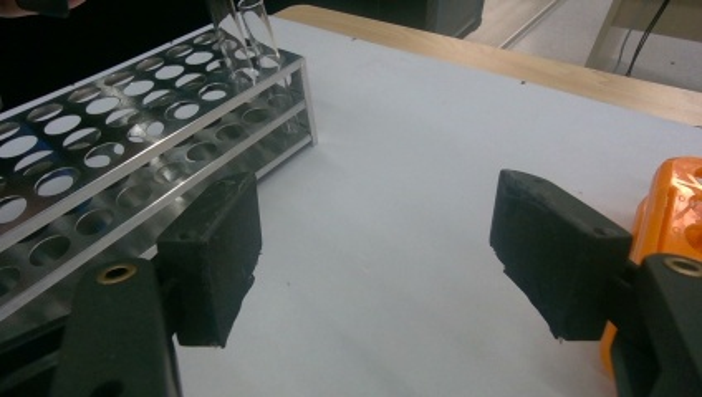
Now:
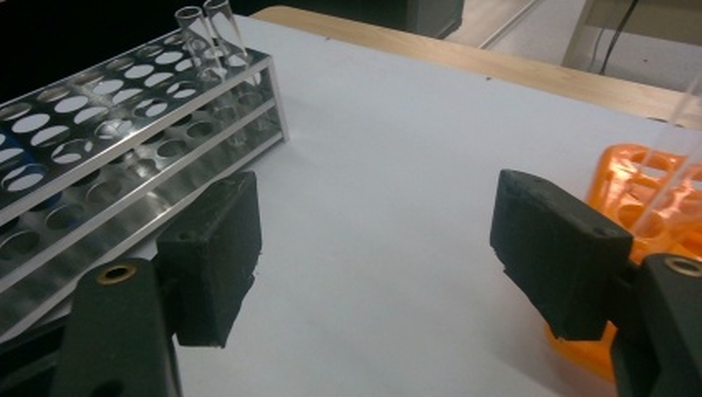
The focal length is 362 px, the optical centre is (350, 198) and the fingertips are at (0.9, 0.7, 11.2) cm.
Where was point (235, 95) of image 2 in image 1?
[266, 96]
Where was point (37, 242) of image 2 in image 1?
[68, 247]
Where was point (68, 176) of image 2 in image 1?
[101, 181]
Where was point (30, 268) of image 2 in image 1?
[61, 275]
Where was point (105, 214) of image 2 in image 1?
[135, 219]
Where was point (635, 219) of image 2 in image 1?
out of view
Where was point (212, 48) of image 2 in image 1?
[244, 49]
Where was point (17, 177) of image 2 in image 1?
[49, 180]
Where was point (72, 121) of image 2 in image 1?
[103, 123]
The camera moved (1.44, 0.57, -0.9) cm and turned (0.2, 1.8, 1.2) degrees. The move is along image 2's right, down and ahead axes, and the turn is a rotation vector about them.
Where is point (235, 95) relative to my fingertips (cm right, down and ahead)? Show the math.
In image 1: (266, 96)
Lens distortion: small
Corrected for the turn = (266, 96) rotated by (-0.2, -1.8, -1.2) degrees = (252, 98)
Shift in x = 252 - 235 = 17 px
Pixels from centre = 252 - 350 = -98 px
Depth = (focal length × move right - pixels from centre × move ahead) / shift = (362 × 1.44 - (-98) × (-0.9)) / 17 = (521.28 - 88.2) / 17 = 433.08 / 17 = 25.5 cm
Right of the camera = (x - centre x) × depth / focal length = (235 - 350) × 25.5 / 362 = -8.1 cm
Down from the camera = (y - centre y) × depth / focal length = (95 - 198) × 25.5 / 362 = -7.3 cm
Offset = (right, down, depth) - fingertips = (-8.1, -7.3, 25.5) - (0.9, 0.7, 11.2) = (-9.0, -8.0, 14.3) cm
Between the fingers? no
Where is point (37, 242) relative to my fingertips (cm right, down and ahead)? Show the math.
In image 1: (68, 247)
Lens distortion: small
Corrected for the turn = (68, 247) rotated by (-0.2, -1.8, -1.2) degrees = (50, 256)
Shift in y = 256 - 242 = 14 px
Pixels from centre = 256 - 198 = 58 px
Depth = (focal length × move down - pixels from centre × move ahead) / shift = (362 × 0.57 - 58 × (-0.9)) / 14 = (206.34 - (-52.2)) / 14 = 258.54 / 14 = 18.5 cm
Right of the camera ≈ -16.2 cm
Down from the camera ≈ 2.3 cm
Offset = (right, down, depth) - fingertips = (-16.2, 2.3, 18.5) - (0.9, 0.7, 11.2) = (-17.1, 1.6, 7.3) cm
Between the fingers? no
